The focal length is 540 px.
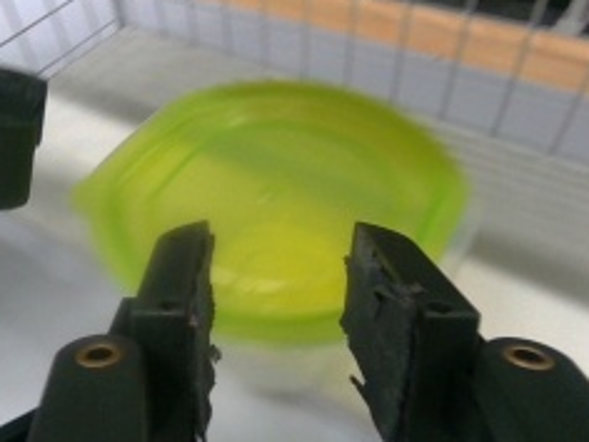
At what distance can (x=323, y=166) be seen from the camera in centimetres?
18.3

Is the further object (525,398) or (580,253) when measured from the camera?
(580,253)

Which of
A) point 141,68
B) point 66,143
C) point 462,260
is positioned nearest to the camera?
point 462,260

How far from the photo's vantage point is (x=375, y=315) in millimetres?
91

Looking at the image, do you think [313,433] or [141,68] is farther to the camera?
[141,68]

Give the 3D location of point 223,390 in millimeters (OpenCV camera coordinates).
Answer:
(-26, 63, 196)

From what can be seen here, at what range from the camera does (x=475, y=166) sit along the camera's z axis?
0.844 feet

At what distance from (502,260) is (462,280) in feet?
0.064

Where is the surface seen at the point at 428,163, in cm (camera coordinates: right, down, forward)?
(4.2, -1.8, 18.2)

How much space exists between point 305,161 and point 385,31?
0.221 m

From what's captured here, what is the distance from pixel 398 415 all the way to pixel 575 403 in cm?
2.5

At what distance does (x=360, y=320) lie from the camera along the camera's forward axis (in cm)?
9.9

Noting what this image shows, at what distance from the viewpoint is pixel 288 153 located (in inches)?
7.23

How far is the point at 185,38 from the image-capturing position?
336mm

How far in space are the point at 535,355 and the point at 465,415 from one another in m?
0.012

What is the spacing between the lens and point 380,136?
187 millimetres

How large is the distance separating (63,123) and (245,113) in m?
0.141

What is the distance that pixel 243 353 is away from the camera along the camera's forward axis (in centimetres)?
20.5

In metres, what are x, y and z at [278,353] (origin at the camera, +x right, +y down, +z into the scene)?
(-0.006, 0.048, 0.195)

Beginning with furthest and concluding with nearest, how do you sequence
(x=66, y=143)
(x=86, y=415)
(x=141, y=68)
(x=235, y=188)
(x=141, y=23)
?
(x=141, y=23), (x=141, y=68), (x=66, y=143), (x=235, y=188), (x=86, y=415)

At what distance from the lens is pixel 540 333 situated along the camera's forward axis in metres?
0.199

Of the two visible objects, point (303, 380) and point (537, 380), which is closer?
point (537, 380)
